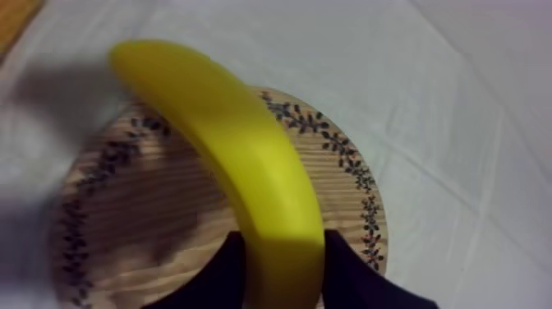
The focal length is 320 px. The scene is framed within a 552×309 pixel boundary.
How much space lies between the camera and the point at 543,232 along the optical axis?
1.858ft

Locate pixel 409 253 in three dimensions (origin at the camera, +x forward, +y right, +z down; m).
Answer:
(0.359, 0.167, 0.120)

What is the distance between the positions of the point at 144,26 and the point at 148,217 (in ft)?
0.574

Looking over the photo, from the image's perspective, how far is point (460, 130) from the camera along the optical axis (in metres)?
0.422

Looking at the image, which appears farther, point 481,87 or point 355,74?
point 481,87

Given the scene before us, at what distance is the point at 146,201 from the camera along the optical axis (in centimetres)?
25.0

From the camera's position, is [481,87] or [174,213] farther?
[481,87]

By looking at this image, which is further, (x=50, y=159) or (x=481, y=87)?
(x=481, y=87)

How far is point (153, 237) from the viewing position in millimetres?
250

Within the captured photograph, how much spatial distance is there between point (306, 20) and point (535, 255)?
729 millimetres

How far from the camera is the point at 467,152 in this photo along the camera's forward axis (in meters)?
0.426

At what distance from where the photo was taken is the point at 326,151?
31.0cm

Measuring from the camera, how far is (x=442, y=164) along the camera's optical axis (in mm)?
397

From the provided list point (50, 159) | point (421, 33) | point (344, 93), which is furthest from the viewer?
point (421, 33)

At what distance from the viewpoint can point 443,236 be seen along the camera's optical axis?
0.388 meters

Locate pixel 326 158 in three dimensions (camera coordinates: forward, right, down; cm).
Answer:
(31.0, 5.0, 0.1)

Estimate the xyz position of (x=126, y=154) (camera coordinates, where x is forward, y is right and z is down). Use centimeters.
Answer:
(24.7, -12.5, -0.2)

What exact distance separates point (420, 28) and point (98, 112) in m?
0.431

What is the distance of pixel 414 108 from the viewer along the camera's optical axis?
383 mm

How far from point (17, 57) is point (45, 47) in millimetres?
30

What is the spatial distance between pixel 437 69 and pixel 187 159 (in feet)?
1.216

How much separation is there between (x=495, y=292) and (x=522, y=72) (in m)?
0.401

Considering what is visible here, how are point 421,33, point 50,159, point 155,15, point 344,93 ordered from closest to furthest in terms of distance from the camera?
point 50,159 < point 155,15 < point 344,93 < point 421,33
